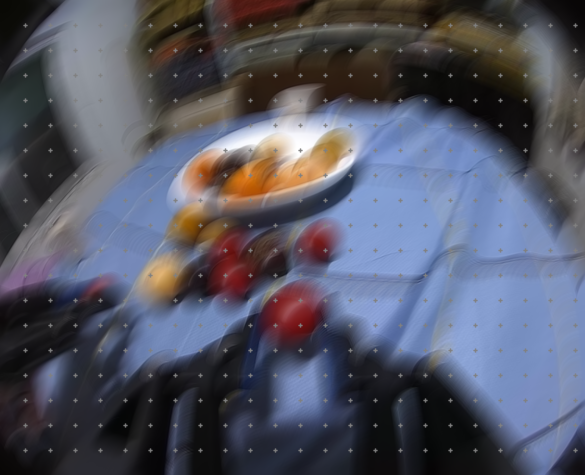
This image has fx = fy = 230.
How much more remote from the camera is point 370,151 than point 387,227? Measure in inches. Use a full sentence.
Behind point 387,227, at a greater camera distance, sits point 370,151, by 4.0 inches.
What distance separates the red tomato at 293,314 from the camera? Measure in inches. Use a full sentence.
Measured from the camera, the red tomato at 293,314 is 4.0 inches away.
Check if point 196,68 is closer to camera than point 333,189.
no
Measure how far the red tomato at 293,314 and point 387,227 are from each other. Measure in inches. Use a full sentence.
The distance separating the red tomato at 293,314 and point 387,227 is roughly 5.5 inches.
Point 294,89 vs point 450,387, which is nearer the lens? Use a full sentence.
Of point 294,89 and point 450,387, the lower depth value goes to point 450,387.
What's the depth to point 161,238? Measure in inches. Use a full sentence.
The photo places point 161,238 at a depth of 9.7 inches.
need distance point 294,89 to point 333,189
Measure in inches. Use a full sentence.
The direct distance between point 294,89 and point 333,189 works out to 43.3 inches.
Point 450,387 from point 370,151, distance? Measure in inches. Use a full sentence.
The distance from point 450,387 to point 370,151 is 12.7 inches.
